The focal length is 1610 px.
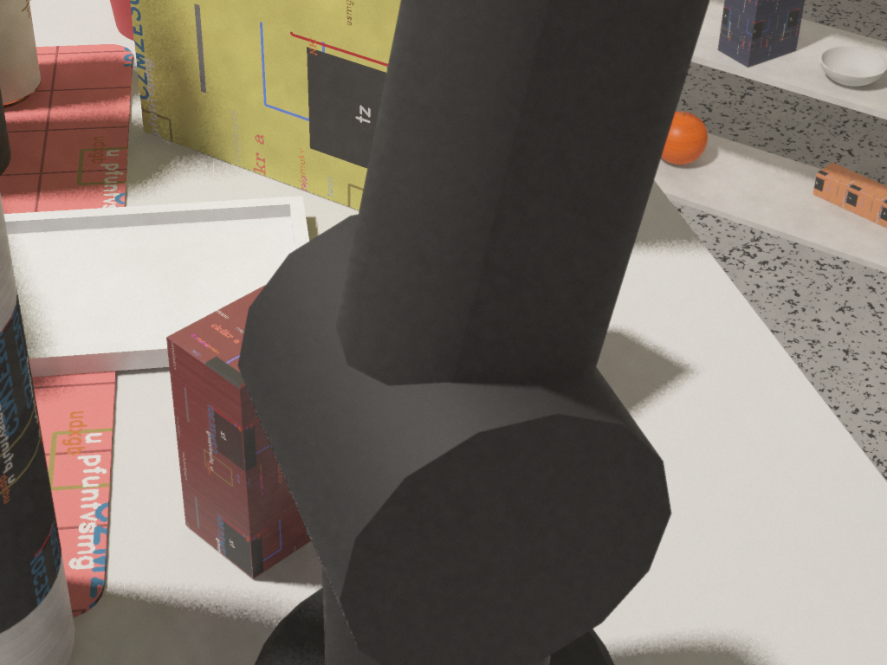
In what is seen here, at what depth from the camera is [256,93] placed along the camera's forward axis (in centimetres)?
80.0

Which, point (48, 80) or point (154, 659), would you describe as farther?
point (48, 80)

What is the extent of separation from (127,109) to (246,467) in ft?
1.20

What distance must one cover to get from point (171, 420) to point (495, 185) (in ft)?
1.10

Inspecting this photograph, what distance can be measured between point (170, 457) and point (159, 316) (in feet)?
0.30

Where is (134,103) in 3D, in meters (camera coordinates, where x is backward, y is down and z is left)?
(-0.886, -0.126, 0.170)

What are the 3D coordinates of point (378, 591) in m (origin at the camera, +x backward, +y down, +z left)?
(-0.407, 0.066, 0.016)

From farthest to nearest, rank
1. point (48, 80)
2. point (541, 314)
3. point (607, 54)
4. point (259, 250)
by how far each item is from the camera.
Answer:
1. point (48, 80)
2. point (259, 250)
3. point (541, 314)
4. point (607, 54)

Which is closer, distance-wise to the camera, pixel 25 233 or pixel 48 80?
pixel 25 233

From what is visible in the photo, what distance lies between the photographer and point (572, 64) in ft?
1.16

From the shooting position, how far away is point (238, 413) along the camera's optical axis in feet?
1.81

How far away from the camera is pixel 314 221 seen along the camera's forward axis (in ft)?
2.61

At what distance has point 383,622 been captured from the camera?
1.359ft

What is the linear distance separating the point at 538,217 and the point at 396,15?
373 millimetres

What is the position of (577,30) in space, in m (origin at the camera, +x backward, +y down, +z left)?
(-0.349, -0.066, -0.029)

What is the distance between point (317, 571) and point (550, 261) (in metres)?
0.26

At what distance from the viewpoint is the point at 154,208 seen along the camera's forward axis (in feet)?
2.56

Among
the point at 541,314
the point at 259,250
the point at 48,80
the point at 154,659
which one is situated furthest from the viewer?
the point at 48,80

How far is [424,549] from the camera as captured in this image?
1.324 ft

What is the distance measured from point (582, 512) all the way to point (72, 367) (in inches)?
13.33

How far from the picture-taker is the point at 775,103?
2684 millimetres

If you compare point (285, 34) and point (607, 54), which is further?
point (285, 34)

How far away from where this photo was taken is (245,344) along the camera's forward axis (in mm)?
470
